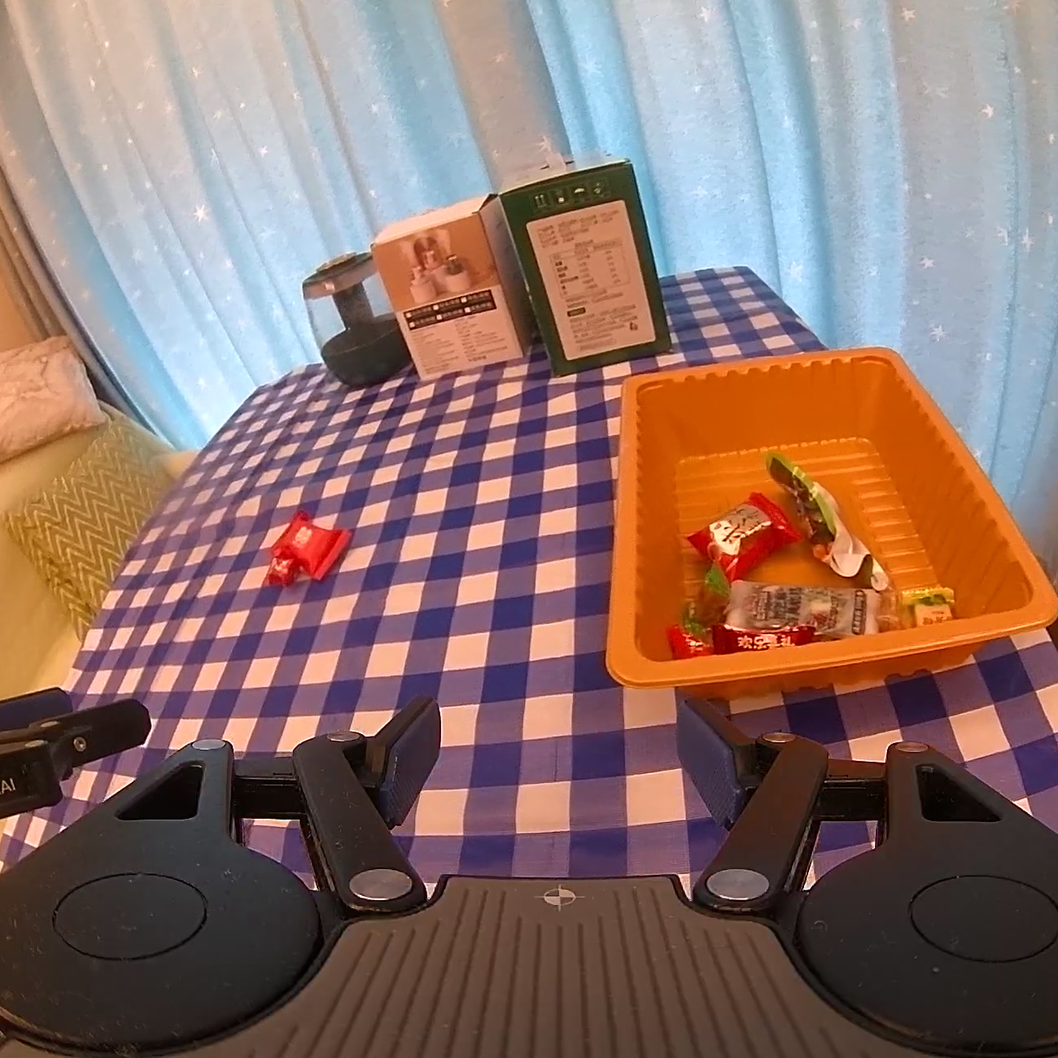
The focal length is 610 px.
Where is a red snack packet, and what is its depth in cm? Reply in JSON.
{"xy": [756, 526], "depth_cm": 34.3}
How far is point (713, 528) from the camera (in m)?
0.36
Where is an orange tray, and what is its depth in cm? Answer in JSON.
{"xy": [851, 417], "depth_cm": 41.8}
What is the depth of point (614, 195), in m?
0.48
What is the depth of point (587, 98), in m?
0.69
